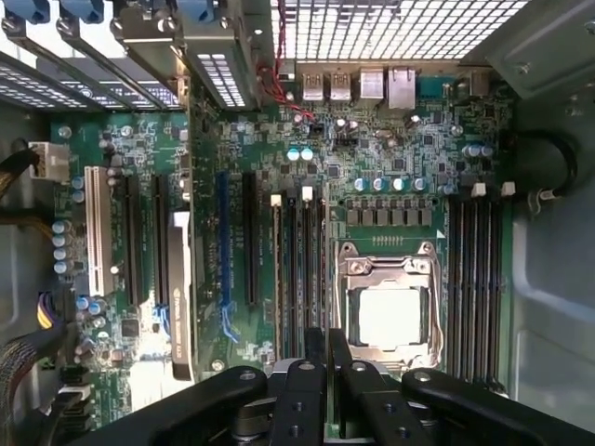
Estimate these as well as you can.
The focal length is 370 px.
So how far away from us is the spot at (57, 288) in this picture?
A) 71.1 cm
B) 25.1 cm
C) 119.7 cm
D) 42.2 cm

B)

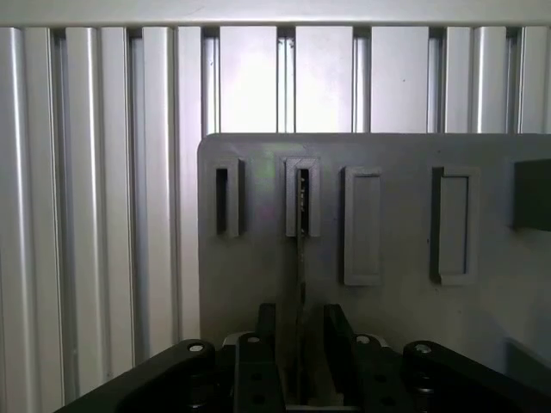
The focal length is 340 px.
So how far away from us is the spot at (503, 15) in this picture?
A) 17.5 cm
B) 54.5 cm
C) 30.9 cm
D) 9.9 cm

A)

